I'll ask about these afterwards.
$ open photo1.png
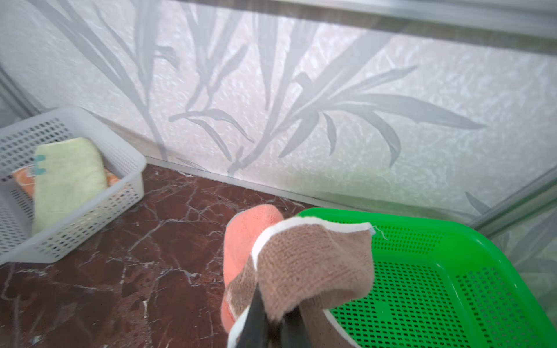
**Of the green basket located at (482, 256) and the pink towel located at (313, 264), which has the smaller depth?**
the pink towel

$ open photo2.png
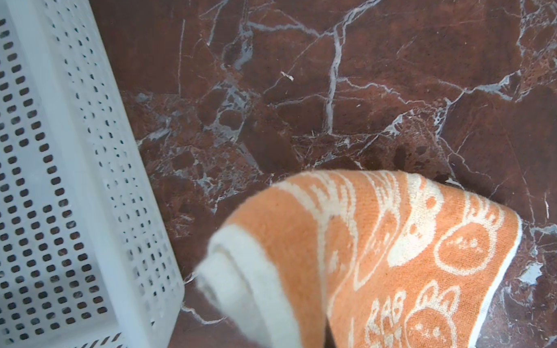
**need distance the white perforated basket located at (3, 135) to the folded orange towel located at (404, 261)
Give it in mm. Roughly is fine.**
around 348mm

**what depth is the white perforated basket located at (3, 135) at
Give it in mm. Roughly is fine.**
around 267mm

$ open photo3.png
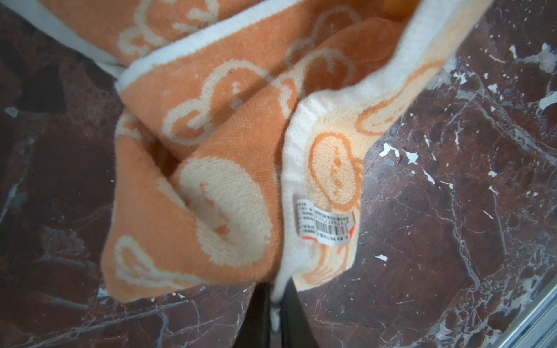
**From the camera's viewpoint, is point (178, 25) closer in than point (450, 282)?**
yep

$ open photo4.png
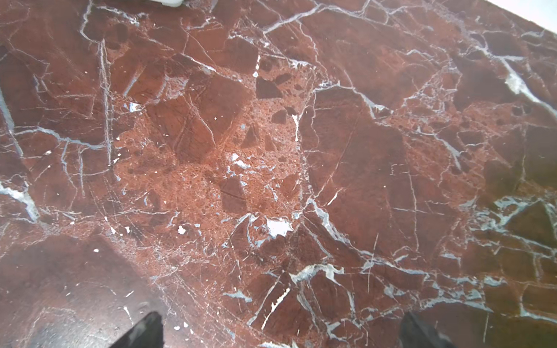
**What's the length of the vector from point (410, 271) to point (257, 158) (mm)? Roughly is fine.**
around 154mm

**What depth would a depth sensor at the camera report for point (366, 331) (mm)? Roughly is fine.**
around 170mm

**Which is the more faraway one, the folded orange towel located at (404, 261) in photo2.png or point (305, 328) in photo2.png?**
the folded orange towel located at (404, 261) in photo2.png

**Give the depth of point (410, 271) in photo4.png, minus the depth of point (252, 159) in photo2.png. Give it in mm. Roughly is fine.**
-53mm

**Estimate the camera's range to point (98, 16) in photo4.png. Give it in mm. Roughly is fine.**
around 271mm

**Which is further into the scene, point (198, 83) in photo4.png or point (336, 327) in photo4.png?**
point (198, 83) in photo4.png

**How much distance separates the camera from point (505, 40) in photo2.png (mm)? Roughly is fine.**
around 199mm

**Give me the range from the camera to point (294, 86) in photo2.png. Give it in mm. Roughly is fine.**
around 229mm

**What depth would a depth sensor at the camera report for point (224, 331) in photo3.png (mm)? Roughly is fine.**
around 162mm

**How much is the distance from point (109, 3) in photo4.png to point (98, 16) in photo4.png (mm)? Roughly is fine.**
around 22mm

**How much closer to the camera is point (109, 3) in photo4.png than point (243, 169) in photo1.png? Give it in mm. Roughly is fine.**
250mm

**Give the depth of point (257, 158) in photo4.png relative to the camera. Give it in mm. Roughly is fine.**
around 217mm

